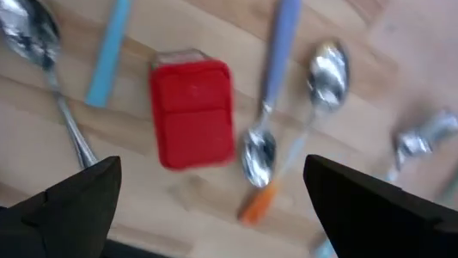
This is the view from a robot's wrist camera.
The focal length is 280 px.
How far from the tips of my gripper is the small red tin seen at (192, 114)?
57 mm in a straight line.

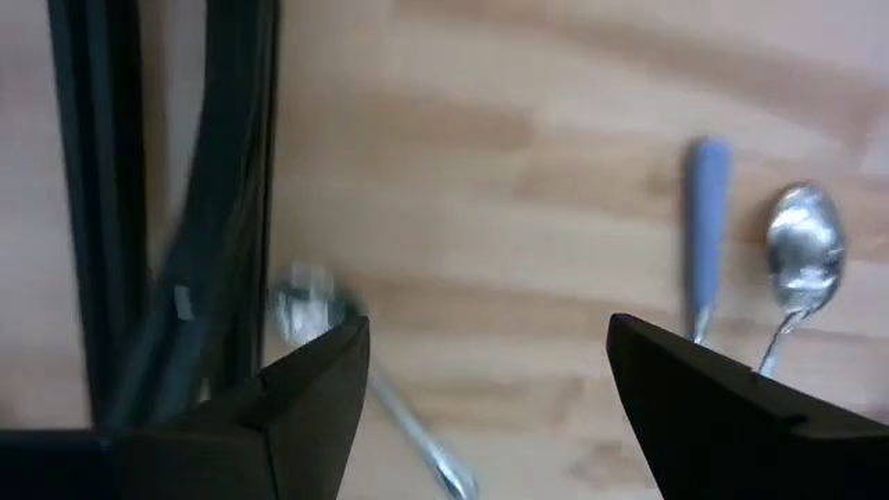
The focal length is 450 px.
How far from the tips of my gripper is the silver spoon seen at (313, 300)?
137 mm in a straight line.

